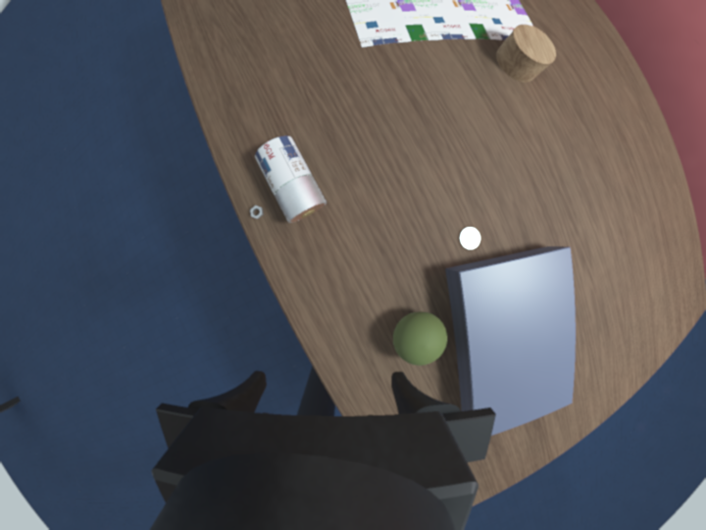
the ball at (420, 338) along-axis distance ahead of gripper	6.8 cm.
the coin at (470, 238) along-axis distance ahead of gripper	11.0 cm.
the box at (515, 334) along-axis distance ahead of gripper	7.3 cm.
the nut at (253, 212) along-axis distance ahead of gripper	11.2 cm.
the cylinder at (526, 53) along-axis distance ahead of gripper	7.7 cm.
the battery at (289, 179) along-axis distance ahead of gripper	8.3 cm.
